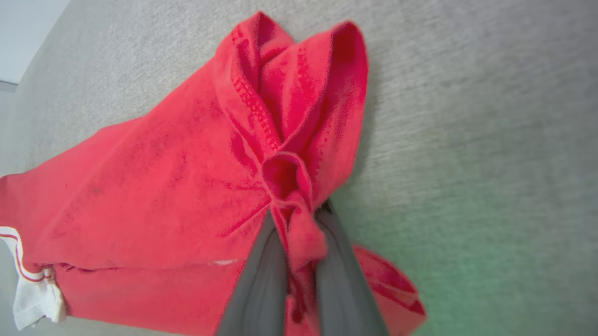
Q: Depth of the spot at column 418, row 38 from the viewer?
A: 3 inches.
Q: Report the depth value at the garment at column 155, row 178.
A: 5 inches.
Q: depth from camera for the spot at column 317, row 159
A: 3 inches.
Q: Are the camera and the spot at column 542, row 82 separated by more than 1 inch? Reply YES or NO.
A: YES.
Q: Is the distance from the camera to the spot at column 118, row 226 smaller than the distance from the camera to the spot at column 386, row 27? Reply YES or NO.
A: NO.
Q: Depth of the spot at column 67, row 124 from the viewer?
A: 9 inches.
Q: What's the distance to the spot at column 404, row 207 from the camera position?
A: 3 inches.
